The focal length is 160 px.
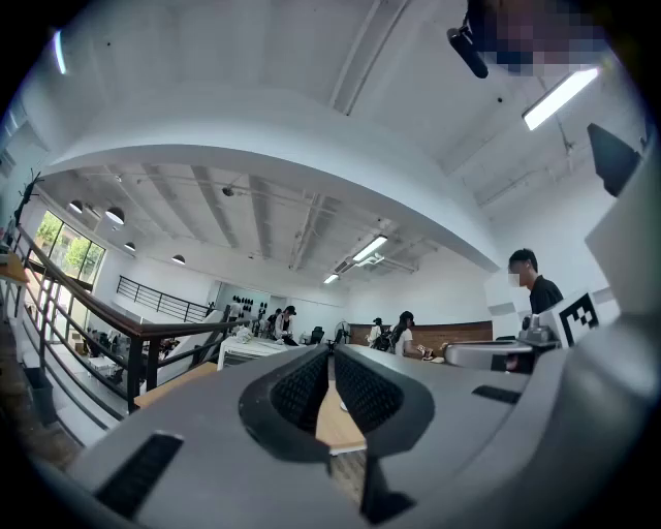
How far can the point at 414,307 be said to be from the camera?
3.680 m

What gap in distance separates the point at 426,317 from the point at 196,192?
674.4cm

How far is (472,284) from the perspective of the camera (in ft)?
7.872

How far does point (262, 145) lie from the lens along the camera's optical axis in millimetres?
897

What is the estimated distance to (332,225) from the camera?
3.835 meters

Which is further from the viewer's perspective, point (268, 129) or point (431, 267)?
point (431, 267)

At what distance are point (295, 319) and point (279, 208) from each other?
4.475 metres

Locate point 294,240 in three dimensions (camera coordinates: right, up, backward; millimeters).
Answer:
(-1100, 871, -4947)

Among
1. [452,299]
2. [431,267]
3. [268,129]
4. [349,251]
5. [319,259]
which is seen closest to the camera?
[268,129]

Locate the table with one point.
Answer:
(335, 419)

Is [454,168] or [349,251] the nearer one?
[454,168]

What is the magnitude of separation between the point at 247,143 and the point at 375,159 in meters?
1.073

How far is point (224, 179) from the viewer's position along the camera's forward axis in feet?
9.367

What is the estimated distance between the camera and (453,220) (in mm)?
1409

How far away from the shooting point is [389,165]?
1.271 metres

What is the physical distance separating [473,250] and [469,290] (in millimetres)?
1495

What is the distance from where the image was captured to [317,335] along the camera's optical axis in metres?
5.425

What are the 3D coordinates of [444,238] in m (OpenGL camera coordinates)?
(1.237, 0.309, -1.428)
